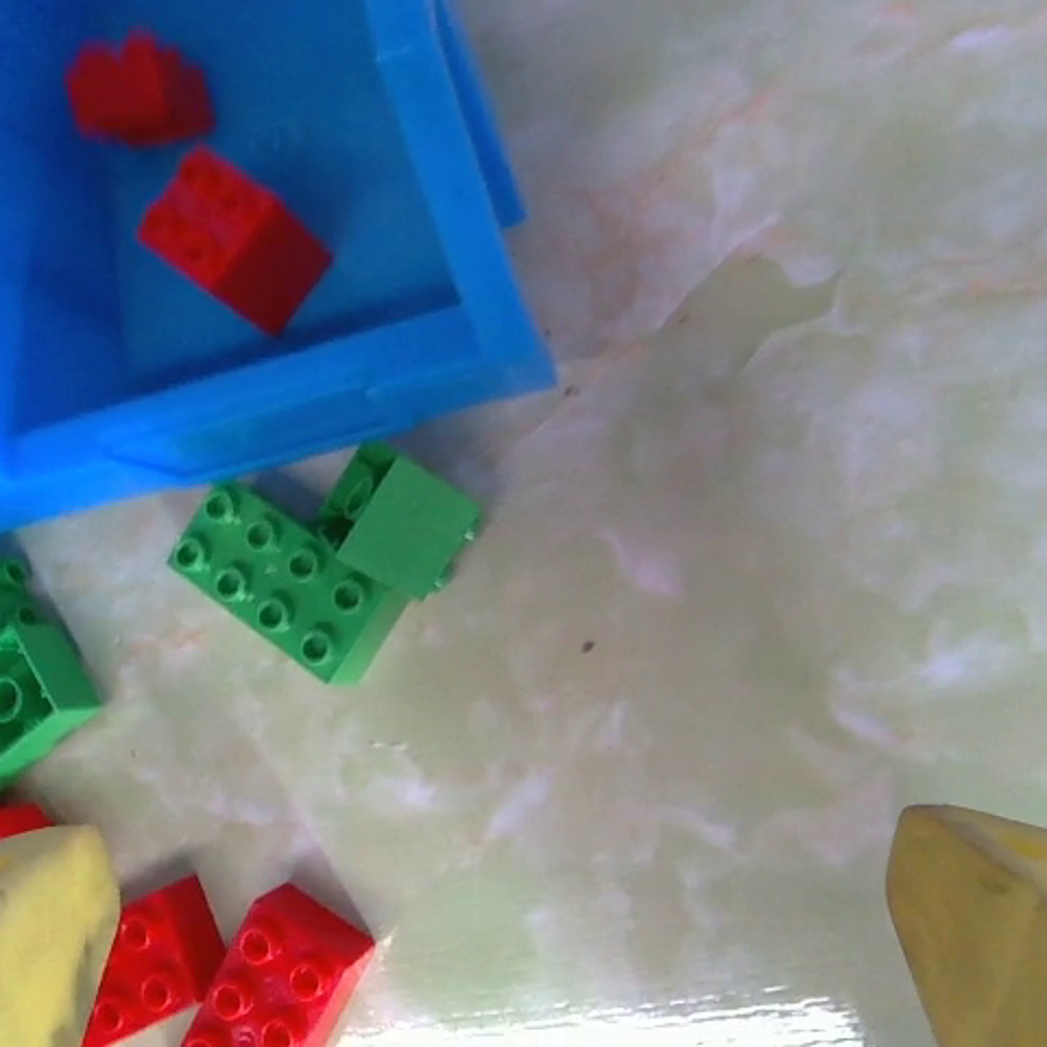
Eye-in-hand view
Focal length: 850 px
**Question:** which direction does the long red lego seen at 219,227 have to move sideways to be centered in the pic? Answer in JSON.
**Answer:** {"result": "right"}

**Question:** Is the long red lego seen at 219,227 too wide to be grasped by fingers that can open only to 0.55 inches? Answer in JSON.
**Answer:** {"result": true}

